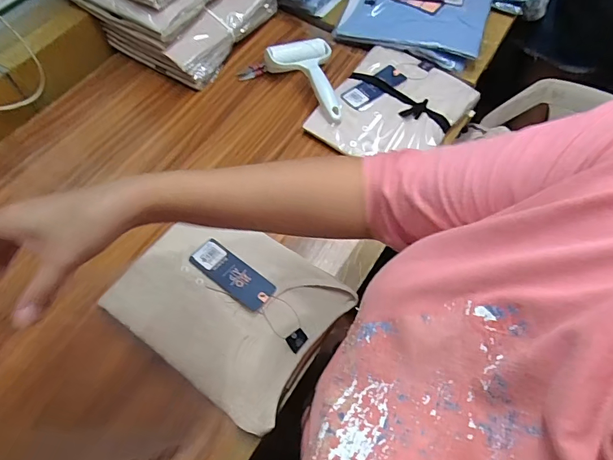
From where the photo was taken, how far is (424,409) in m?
0.219

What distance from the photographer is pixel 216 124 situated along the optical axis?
708mm

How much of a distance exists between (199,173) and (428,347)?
0.213 meters

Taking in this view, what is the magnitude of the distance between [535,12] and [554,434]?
1273 millimetres

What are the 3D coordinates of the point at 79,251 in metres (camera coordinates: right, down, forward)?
(-0.162, 0.015, 0.290)

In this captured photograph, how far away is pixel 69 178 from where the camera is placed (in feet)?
2.195

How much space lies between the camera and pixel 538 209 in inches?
8.02

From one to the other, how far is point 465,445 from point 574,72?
1.371 meters

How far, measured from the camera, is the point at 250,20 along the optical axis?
2.483 ft

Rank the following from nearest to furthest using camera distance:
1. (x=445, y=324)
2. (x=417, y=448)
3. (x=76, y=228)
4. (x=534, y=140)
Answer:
(x=417, y=448) → (x=445, y=324) → (x=534, y=140) → (x=76, y=228)

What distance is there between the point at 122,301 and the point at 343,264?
0.301m

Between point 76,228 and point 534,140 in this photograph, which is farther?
point 76,228

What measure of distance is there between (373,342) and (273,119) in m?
0.533

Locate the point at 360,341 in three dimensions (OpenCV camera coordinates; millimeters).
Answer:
(36, 75, 274)

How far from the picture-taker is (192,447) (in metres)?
0.478

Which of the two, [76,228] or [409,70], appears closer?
[76,228]

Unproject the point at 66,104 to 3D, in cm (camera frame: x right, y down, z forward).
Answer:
(-42.4, -22.2, 71.7)

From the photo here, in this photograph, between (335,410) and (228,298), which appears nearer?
(335,410)

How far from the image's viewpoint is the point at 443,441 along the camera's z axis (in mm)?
199

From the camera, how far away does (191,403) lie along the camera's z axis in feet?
1.704

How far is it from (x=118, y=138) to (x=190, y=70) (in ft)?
0.566

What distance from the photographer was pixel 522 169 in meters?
0.248

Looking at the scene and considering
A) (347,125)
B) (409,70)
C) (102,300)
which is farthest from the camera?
(409,70)
